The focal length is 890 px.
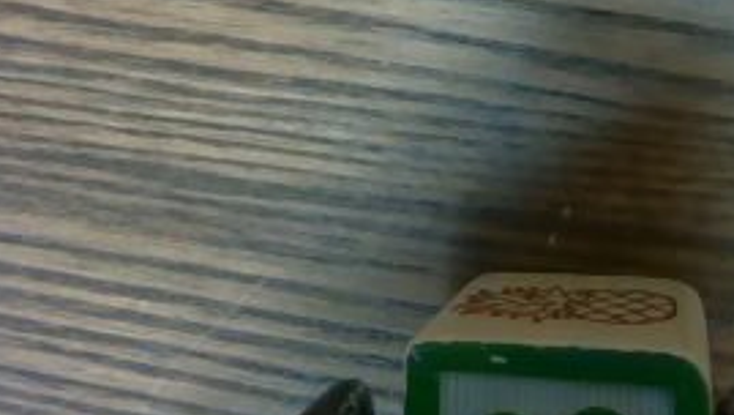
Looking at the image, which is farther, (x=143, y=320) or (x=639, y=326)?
(x=143, y=320)

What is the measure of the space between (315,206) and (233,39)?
0.025 metres

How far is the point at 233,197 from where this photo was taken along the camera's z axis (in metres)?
0.127

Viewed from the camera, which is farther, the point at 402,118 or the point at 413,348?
the point at 402,118

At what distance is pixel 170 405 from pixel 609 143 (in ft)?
0.235

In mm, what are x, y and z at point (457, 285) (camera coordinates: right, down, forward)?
(12, 10, 118)

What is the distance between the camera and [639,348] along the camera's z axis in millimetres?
80

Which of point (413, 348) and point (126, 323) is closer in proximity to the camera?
point (413, 348)

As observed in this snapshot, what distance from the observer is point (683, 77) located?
10.4 centimetres

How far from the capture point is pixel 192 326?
0.131m

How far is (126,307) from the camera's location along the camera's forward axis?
0.134 meters

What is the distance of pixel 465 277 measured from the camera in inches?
4.61

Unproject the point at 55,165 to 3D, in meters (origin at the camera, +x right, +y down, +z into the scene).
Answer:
(-0.043, -0.006, 0.135)

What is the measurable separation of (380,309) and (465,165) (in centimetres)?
2.3

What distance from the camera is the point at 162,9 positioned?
12.6 centimetres

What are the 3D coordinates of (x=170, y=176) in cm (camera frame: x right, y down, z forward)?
(-2.6, -0.5, 12.9)

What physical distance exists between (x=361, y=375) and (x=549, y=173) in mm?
38

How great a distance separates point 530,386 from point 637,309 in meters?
0.019

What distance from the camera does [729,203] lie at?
104 mm

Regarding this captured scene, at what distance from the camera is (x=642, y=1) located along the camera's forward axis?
0.342ft

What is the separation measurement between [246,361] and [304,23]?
4.7 centimetres
